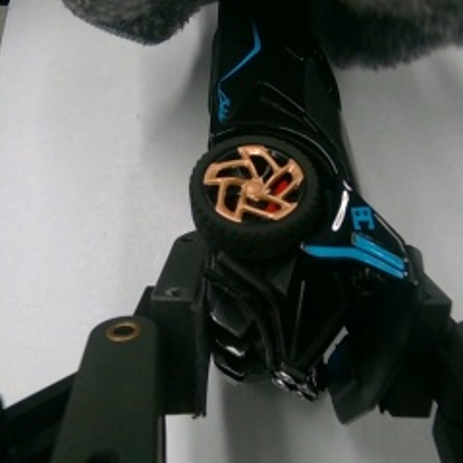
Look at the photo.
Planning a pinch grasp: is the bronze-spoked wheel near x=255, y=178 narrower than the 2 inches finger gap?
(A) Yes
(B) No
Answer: A
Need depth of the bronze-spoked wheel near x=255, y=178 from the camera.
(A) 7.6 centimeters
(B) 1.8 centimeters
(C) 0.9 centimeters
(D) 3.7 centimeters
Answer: A
